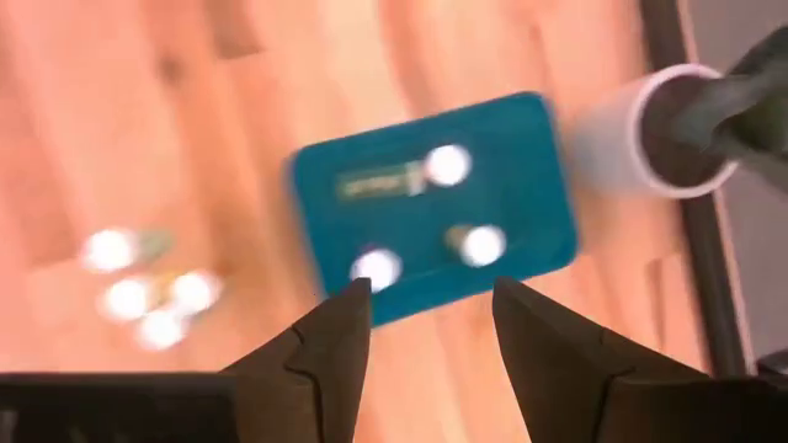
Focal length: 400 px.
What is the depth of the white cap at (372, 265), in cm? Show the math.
Actual size ~ 2.9 cm
Edge pixels: (358, 257), (395, 279)
Apparent size = sqrt((395 - 358)**2 + (279 - 257)**2) = 43 px
Depth = focal length * actual size / apparent size = 400 * 2.9 / 43 = 27.0 cm
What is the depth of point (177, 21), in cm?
30.0
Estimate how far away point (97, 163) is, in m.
0.297
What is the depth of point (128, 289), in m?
0.249
